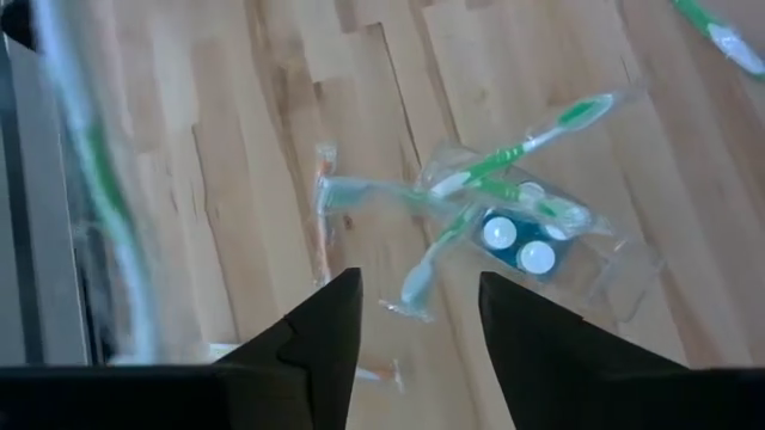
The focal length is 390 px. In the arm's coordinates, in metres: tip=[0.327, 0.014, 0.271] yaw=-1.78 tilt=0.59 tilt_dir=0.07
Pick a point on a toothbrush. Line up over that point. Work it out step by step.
Toothbrush: at (721, 34)
Going straight down, the gripper lands at: (448, 298)
Error right in the picture ≈ 0.250 m
Error up in the picture ≈ 0.231 m
Picture right, in the arm's axes = (cos(yaw), sin(yaw)) = (cos(-1.78), sin(-1.78)) = (-0.208, -0.978)
Picture up, in the arm's axes = (-sin(yaw), cos(yaw)) = (0.978, -0.208)
Move = error right × picture right + error up × picture up = 0.250 × (-0.208, -0.978) + 0.231 × (0.978, -0.208) = (0.174, -0.293) m
Target = tip + move = (0.327, 0.014) + (0.174, -0.293) = (0.501, -0.279) m
Distance to move = √(0.174² + (-0.293)²) = 0.341 m
Lined up before the move (within 0.02 m)? 0.341 ≥ 0.02, so no
